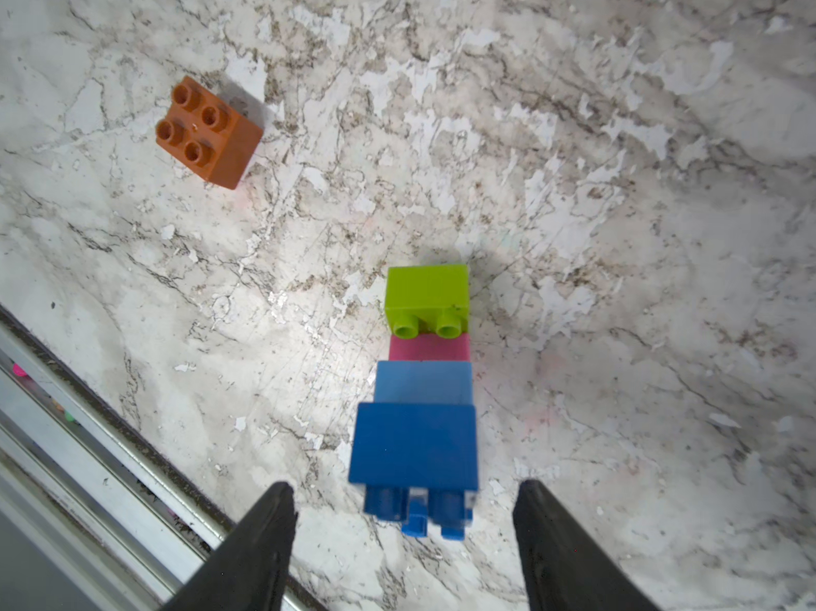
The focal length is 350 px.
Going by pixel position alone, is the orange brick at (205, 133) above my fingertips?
Yes.
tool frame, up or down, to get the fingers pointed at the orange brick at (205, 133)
Move the gripper up.
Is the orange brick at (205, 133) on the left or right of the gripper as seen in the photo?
My answer: left.
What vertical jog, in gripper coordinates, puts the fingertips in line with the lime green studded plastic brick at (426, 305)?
Move 1.2 inches up.
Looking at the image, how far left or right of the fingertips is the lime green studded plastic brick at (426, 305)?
Should be 0.4 inches right.
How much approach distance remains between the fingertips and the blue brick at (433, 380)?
The blue brick at (433, 380): 1.0 inches.
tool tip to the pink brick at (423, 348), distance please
About 2.1 inches straight-line.
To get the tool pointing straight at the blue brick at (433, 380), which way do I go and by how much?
Just 0.4 inches right and 0.8 inches up.
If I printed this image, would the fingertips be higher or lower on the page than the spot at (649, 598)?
In the image, the fingertips appear higher than the spot at (649, 598).
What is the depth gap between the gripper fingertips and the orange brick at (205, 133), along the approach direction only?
About 4.2 inches, forward only.
